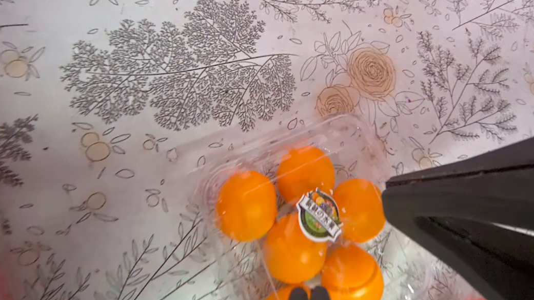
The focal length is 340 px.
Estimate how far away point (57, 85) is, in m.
0.18
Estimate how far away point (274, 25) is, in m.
0.24
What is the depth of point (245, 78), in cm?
21.7
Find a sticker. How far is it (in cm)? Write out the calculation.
Location: (319, 217)
Edge pixels: (298, 218), (338, 214)
Span in the image = √((338 − 298)² + (218 − 214)²) = 40 px
Actual span ≈ 2.0 cm
Depth = focal length × actual span ÷ span in the image = 340 × 2.0 ÷ 40 = 17.0 cm
